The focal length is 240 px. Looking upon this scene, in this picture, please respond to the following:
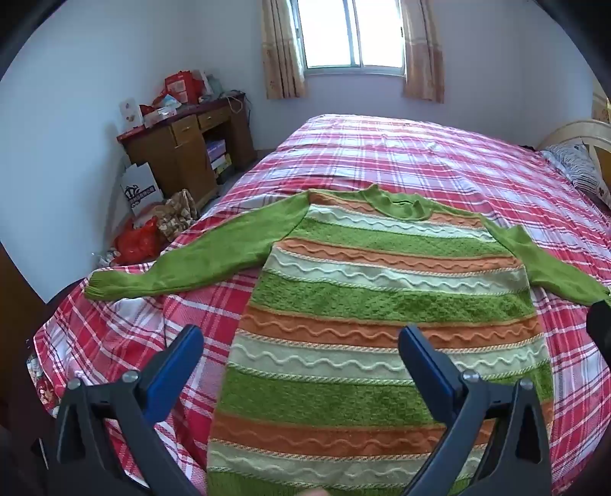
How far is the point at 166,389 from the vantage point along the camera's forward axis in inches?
2.70

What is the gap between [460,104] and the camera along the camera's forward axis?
1.357m

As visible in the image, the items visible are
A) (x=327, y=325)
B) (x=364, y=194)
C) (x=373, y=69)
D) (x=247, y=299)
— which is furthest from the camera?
(x=373, y=69)

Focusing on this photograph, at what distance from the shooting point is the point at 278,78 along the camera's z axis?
5.268 feet

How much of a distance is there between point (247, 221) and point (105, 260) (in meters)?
1.483

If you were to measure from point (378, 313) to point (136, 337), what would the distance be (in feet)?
1.000

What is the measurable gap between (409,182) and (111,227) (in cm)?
182.7

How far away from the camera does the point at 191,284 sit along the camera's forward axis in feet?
0.998

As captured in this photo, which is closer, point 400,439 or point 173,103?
point 400,439

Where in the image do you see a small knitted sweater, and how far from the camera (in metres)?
[382,301], 0.259 metres

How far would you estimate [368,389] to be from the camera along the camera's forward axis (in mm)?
194

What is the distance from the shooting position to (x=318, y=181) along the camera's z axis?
48.9cm

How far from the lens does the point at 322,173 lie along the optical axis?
1.710ft

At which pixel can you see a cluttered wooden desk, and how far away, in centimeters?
(187,145), 132.7 centimeters

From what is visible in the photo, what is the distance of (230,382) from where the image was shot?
21.4 cm

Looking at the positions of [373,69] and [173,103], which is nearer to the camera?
[173,103]

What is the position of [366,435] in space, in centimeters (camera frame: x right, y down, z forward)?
(6.3, 16.0, 16.4)

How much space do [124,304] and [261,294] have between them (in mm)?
212

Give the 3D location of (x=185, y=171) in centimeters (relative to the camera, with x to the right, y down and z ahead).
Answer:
(-77.0, -60.6, 137.7)
